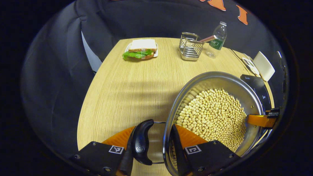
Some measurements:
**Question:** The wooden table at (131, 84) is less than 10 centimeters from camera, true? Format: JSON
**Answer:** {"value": false}

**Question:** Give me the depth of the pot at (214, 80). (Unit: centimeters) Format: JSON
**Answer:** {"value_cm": 18.0}

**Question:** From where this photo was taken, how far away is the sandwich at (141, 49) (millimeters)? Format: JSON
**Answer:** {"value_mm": 270}

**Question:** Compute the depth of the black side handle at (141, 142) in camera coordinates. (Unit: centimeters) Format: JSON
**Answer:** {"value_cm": 8.6}

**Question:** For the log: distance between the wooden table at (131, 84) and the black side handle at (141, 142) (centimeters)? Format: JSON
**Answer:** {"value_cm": 17.8}

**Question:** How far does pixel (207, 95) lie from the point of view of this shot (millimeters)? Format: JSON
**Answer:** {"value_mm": 194}

